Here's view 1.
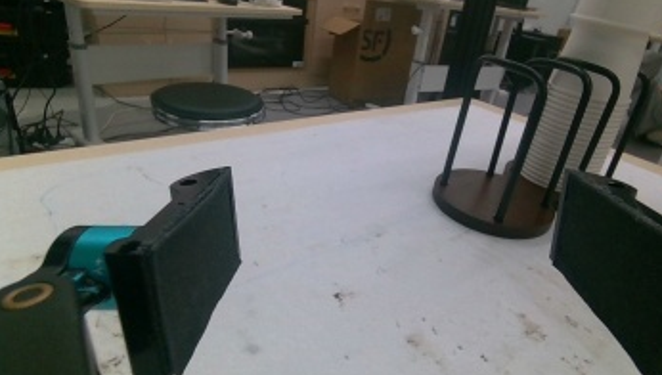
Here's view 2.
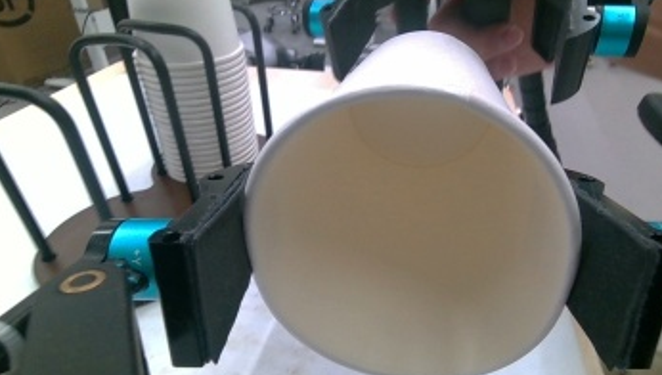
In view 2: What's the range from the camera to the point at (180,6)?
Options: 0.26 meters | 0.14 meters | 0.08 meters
0.26 meters
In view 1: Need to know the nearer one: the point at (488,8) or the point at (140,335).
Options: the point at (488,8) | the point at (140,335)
the point at (140,335)
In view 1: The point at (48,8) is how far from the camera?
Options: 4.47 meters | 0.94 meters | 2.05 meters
2.05 meters
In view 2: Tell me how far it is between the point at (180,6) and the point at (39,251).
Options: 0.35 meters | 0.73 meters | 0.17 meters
0.17 meters
